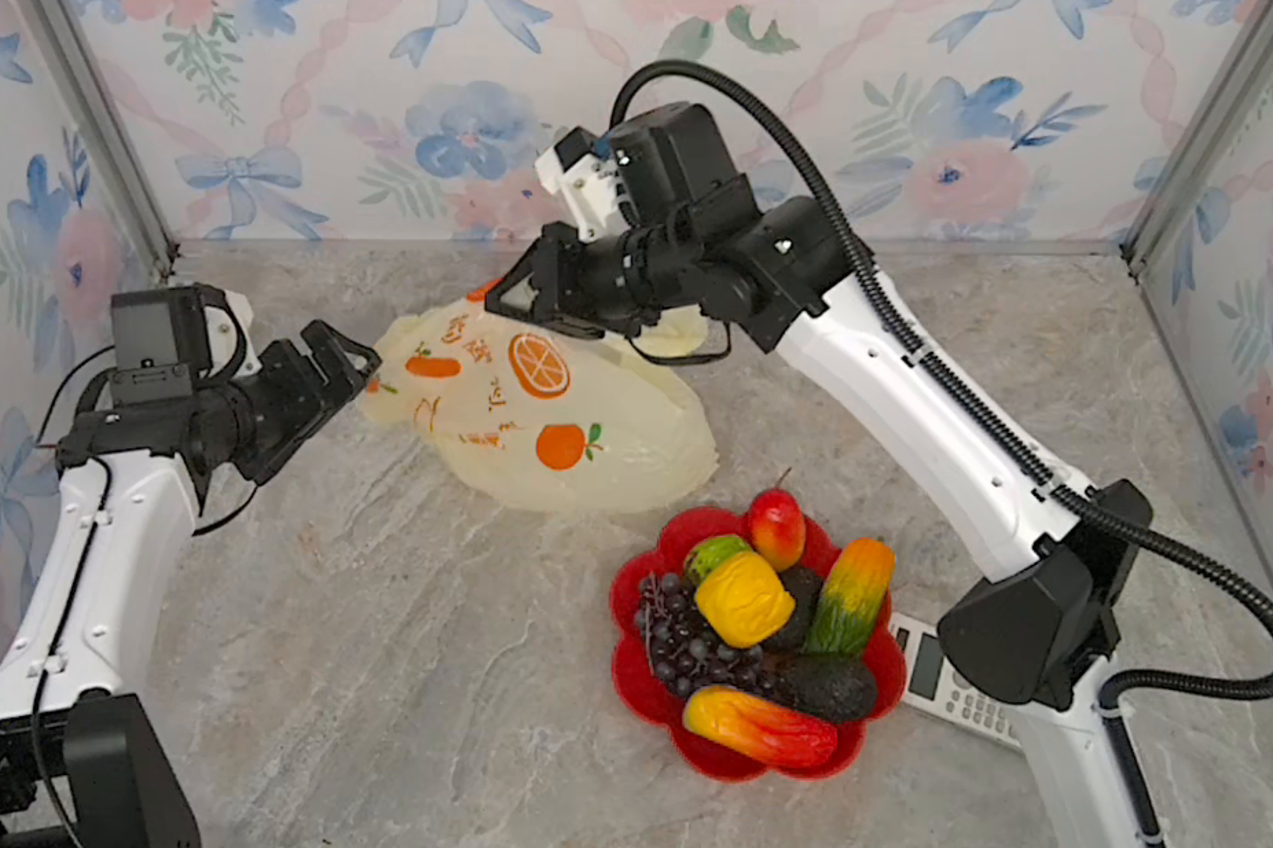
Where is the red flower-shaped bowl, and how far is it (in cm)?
(635, 683), 86.6 cm
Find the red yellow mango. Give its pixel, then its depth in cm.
(744, 722), 81.0 cm
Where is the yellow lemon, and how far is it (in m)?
(745, 602), 0.833 m
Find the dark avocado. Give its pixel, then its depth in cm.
(835, 685), 82.9 cm
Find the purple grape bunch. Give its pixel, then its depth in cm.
(681, 643), 88.3 cm
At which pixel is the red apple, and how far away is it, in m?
(778, 522), 0.923 m
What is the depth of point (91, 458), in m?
0.576
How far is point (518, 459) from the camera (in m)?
0.844
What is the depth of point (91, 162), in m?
1.134
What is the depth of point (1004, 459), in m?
0.546
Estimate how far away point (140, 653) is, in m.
0.490
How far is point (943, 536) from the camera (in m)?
1.000
